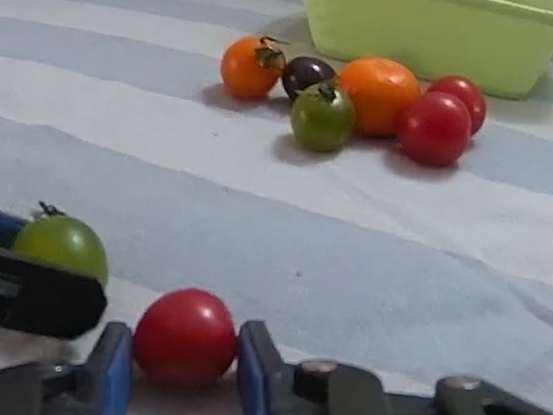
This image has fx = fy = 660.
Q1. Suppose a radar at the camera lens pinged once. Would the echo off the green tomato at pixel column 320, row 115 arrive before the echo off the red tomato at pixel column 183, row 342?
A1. No

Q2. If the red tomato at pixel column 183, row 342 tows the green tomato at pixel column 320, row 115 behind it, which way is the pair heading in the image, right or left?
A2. Left

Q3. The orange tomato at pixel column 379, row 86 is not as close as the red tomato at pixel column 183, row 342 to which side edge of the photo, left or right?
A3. Left

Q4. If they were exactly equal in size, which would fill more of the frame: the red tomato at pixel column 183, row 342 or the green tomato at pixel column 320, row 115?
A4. The red tomato

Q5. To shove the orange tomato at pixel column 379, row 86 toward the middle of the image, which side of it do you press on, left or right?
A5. Right

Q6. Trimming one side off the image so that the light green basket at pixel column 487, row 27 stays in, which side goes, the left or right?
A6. Left

